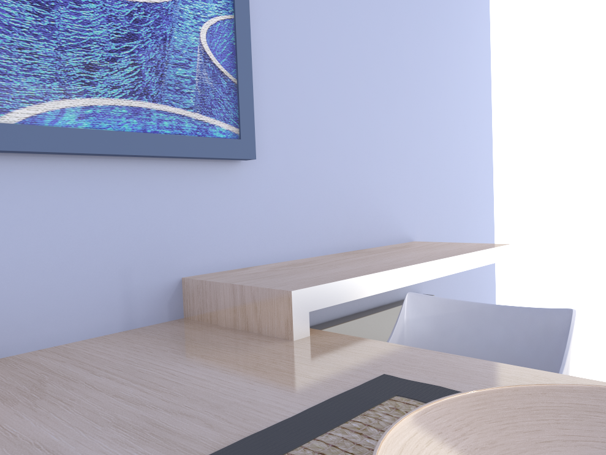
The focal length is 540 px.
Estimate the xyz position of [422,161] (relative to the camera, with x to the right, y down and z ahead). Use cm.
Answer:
(58, -32, 262)

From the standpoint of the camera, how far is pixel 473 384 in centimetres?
97

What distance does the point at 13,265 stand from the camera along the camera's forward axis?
1.28m

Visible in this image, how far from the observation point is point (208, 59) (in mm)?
1607

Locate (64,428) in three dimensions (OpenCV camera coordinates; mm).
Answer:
(-372, 313, 849)

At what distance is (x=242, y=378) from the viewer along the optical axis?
41.5 inches

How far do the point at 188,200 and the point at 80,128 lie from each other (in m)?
0.40

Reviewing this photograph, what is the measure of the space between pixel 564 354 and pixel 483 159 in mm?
2088

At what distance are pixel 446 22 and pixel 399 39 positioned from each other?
0.48 m

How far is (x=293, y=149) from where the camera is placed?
197 cm

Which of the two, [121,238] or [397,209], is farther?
[397,209]

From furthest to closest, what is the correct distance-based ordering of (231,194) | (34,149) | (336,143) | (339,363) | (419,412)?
1. (336,143)
2. (231,194)
3. (34,149)
4. (339,363)
5. (419,412)

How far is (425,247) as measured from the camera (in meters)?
2.25

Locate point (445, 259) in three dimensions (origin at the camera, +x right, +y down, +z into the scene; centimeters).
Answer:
(48, 11, 185)

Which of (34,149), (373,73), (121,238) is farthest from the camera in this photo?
(373,73)

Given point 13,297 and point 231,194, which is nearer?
point 13,297

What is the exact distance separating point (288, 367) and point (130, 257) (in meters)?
0.63

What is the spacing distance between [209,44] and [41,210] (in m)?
0.68

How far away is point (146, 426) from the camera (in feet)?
2.77

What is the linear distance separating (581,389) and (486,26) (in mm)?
2846

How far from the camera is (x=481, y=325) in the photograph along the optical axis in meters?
1.41

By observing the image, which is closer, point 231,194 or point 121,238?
point 121,238

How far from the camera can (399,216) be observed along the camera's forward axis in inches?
97.5
